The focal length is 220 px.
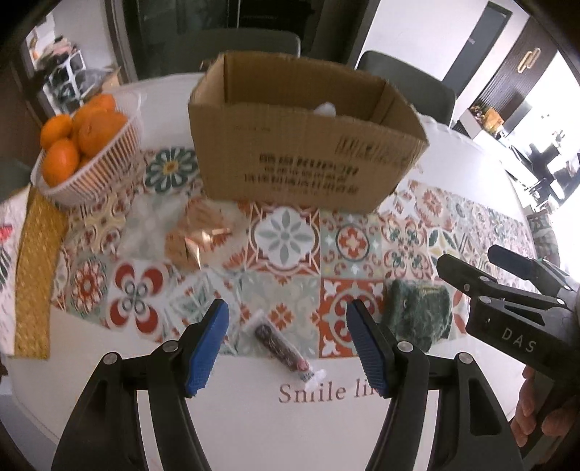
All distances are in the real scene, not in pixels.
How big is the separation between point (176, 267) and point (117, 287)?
0.094 metres

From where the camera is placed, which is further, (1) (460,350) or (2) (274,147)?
(1) (460,350)

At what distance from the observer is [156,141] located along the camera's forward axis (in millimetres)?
313

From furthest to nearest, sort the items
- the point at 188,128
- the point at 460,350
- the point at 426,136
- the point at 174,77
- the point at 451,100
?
the point at 451,100
the point at 174,77
the point at 188,128
the point at 460,350
the point at 426,136

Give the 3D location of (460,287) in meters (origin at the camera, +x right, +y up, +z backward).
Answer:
(0.109, -0.026, -0.107)

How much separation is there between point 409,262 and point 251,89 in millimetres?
340

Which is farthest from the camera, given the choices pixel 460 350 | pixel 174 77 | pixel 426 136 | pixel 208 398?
pixel 174 77

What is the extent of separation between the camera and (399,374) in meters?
0.063

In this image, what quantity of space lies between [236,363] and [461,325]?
1.154 ft

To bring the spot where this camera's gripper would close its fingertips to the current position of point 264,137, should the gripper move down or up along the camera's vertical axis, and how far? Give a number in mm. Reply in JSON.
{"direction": "up", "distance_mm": 132}

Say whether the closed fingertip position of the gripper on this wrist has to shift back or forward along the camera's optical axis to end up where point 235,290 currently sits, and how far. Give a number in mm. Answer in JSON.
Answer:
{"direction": "forward", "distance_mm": 120}

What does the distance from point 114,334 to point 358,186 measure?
1.165 ft

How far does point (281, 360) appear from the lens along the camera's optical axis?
21.7 centimetres

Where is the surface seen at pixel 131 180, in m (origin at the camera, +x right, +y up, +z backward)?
(-0.248, 0.104, -0.280)

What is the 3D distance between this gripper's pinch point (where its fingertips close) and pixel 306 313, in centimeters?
13.1

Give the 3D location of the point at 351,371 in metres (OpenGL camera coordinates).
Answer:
(0.078, -0.152, -0.232)

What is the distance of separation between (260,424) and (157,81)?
74.0 centimetres

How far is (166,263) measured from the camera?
24.8cm

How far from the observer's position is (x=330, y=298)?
262 mm

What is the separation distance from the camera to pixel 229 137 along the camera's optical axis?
0.593 feet

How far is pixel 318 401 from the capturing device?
0.704 ft

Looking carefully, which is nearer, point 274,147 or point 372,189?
point 274,147

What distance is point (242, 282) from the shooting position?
0.254 m

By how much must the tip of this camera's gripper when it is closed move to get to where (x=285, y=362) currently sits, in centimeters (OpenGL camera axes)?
(-0.2, -8.9, -8.5)

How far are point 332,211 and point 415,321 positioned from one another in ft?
0.615

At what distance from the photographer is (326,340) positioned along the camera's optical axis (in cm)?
24.3
